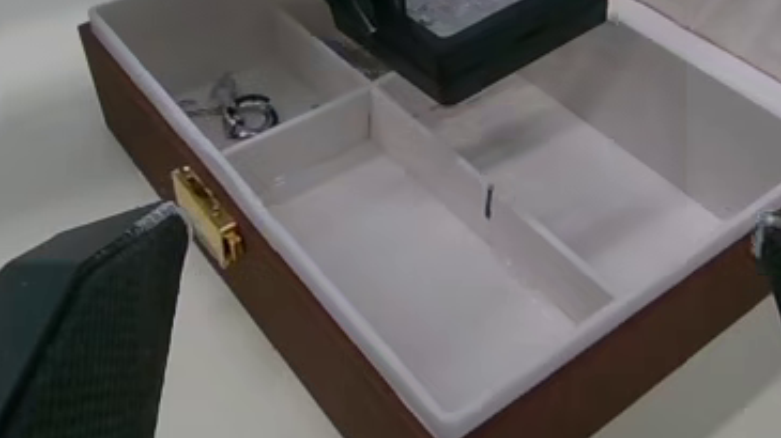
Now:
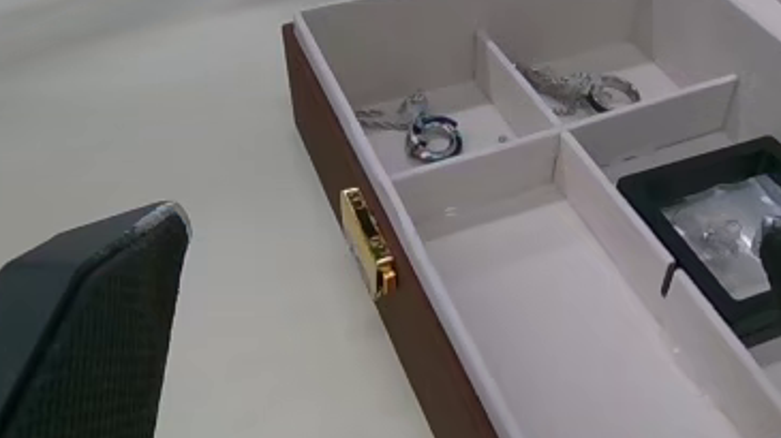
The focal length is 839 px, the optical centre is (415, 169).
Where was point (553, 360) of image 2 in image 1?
[401, 294]
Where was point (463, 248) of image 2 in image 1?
[300, 212]
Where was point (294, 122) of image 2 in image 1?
[103, 122]
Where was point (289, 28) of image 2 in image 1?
[86, 28]
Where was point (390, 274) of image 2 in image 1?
[236, 239]
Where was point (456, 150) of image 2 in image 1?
[274, 123]
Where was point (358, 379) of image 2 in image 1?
[221, 352]
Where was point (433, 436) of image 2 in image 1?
[304, 387]
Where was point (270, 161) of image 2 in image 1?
[88, 166]
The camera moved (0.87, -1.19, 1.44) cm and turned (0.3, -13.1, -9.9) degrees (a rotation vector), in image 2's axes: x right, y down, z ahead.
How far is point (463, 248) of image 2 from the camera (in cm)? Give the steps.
In image 1: (300, 212)
Lens distortion: small
Without the rotation = (300, 212) rotated by (-0.3, 13.1, 9.9) degrees = (486, 212)
Parallax in y = 212 - 248 = -36 px
Pixels from centre = 212 - 169 = 43 px
Depth = (focal length * move down - pixels from centre * move ahead) / parallax = (839 * (-1.19) - 43 * 1.44) / (-36) = (-998.41 - 61.92) / (-36) = -1060.33 / (-36) = 29.5 cm
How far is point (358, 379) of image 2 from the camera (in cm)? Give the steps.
In image 1: (221, 352)
Lens distortion: small
Without the rotation = (221, 352) rotated by (-0.3, 13.1, 9.9) degrees = (387, 332)
Parallax in y = 332 - 379 = -47 px
Pixels from centre = 332 - 169 = 163 px
Depth = (focal length * move down - pixels from centre * move ahead) / parallax = (839 * (-1.19) - 163 * 1.44) / (-47) = (-998.41 - 234.72) / (-47) = -1233.13 / (-47) = 26.2 cm
